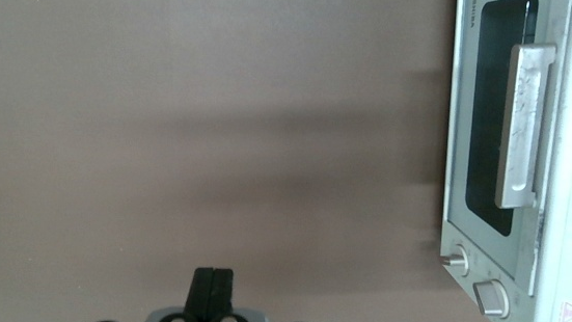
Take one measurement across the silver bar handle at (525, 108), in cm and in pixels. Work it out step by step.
Actual size ≈ 13.2 cm
Endpoints: (513, 207), (534, 44)
Size in pixels = √((534 - 513)² + (207 - 44)²) = 164 px
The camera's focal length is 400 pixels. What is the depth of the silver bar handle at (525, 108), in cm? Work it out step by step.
Depth = focal length · actual size / size in pixels = 400 · 13.2 / 164 = 32.2 cm
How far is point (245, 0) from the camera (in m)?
0.478
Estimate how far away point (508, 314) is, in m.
0.380
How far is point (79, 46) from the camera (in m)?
0.493
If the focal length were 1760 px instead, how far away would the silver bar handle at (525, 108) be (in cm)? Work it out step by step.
Depth = focal length · actual size / size in pixels = 1760 · 13.2 / 164 = 141.7 cm
